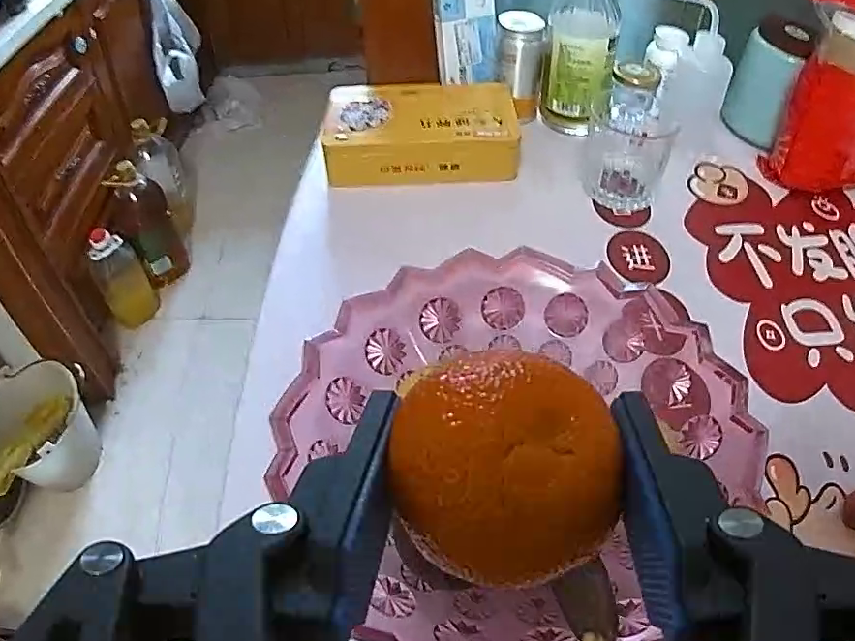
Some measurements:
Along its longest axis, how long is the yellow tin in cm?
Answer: 18.5
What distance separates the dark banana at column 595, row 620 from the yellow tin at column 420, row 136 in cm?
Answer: 41.7
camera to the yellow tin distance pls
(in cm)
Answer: 52.7
